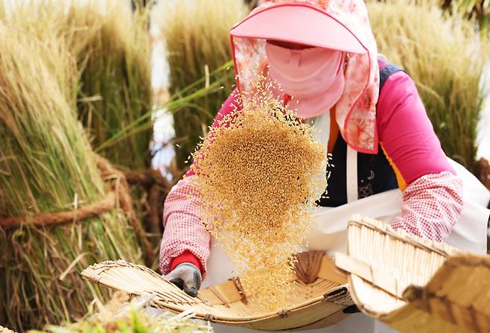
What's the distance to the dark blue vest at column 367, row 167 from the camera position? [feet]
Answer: 9.2 feet
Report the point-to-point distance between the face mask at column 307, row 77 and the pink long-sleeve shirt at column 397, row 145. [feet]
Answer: 0.9 feet
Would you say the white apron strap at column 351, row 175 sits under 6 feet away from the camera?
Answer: no
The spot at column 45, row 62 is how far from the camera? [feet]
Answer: 10.8 feet
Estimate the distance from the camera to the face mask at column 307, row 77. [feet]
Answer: 8.5 feet
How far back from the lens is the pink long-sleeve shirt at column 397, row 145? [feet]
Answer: 8.8 feet
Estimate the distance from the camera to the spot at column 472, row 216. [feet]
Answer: 9.0 feet
